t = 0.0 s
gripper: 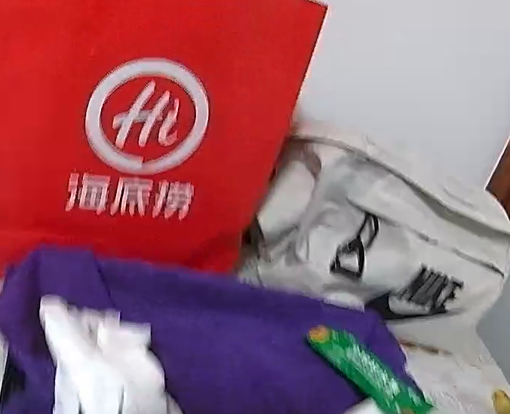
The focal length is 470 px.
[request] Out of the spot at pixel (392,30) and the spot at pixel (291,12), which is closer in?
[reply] the spot at pixel (291,12)
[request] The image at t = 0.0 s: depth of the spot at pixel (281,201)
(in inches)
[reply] 16.9in
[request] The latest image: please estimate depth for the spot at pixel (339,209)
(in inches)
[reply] 16.6in
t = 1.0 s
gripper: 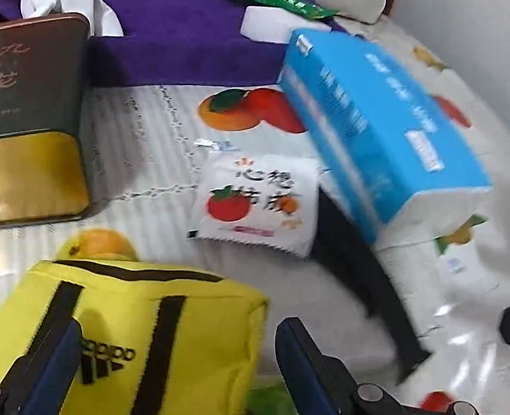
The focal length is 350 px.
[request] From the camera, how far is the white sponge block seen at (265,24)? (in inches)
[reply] 11.1in
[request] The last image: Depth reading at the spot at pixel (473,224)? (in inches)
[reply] 9.6in
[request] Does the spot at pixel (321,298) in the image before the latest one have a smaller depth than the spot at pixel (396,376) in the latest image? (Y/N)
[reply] N
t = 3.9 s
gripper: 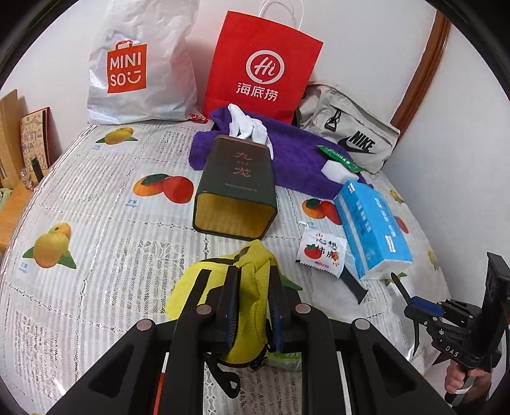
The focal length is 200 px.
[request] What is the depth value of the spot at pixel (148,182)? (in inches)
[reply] 9.3in
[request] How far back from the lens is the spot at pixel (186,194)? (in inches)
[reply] 9.6in
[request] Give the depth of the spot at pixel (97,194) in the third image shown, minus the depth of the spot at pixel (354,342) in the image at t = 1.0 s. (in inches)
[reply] 1.5in
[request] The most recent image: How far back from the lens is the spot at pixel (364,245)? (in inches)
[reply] 9.5in
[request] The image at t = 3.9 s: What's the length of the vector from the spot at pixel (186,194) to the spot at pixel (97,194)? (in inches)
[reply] 5.0in
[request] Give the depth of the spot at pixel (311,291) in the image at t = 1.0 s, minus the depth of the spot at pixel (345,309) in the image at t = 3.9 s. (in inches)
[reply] -1.1in
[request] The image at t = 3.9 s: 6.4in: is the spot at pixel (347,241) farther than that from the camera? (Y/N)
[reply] Y
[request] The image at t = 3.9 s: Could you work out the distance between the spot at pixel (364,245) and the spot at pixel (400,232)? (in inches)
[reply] 3.1in
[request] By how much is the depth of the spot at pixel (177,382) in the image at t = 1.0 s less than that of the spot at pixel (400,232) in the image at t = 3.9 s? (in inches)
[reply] 5.8in
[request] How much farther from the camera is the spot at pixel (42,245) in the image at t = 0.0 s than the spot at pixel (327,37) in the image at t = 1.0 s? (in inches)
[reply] 4.0in
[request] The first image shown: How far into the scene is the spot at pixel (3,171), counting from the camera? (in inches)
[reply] 11.5in
